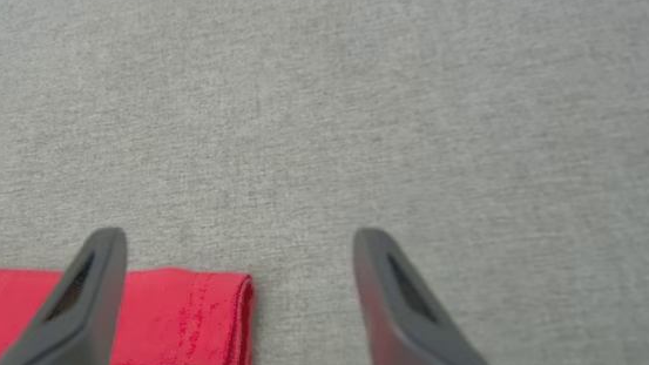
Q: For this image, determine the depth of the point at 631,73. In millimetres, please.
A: 225 mm.
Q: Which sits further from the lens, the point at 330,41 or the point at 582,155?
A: The point at 330,41.
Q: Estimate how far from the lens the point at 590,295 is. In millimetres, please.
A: 186 mm.
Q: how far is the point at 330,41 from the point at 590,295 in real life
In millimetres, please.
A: 141 mm.
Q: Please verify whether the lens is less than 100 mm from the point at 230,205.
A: No.
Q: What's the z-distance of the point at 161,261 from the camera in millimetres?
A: 208 mm.
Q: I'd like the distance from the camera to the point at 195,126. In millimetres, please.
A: 240 mm.
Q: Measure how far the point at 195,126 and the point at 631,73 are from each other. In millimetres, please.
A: 165 mm.
